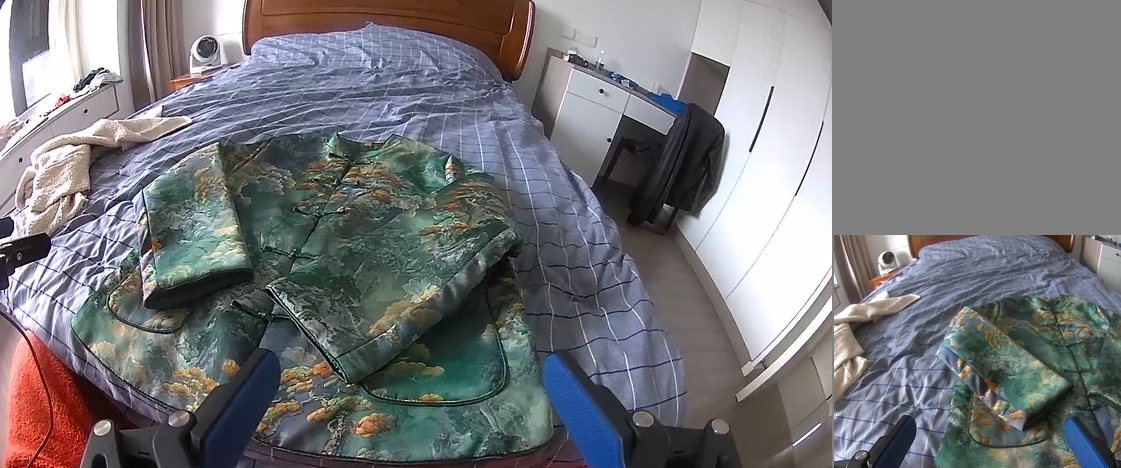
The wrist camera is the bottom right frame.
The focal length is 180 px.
Along the camera's viewing axis, the green patterned jacket located at (1048,361) is 37.9 cm out.
Pixel (919,238) and the green patterned jacket located at (1048,361) are 197.6 cm apart.
Measured from the camera, pixel (919,238) sits behind pixel (1087,374) by 129.8 cm.
Between pixel (964,304) and pixel (1048,250), the nearer to the camera turns out to be pixel (964,304).
Judging by eye, pixel (946,244) is 149.0 cm from the camera.
The estimated depth of pixel (878,464) from the camera is 6.4 cm.
A straight line from pixel (946,244) to pixel (964,304) would be 124.2 cm long.
As the crow flies, pixel (1048,250) to pixel (1087,374) is 142.9 cm.
